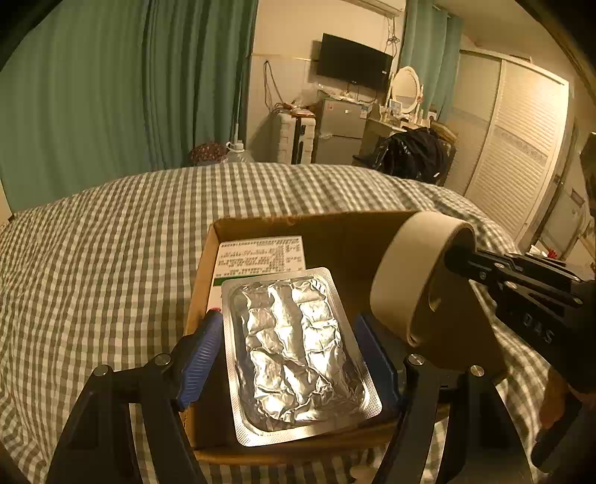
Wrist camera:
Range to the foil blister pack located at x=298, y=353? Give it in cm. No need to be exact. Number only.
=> 11
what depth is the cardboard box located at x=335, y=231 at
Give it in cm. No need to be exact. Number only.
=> 22
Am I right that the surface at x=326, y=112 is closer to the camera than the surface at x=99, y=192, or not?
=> no
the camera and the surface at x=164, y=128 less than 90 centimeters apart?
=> no
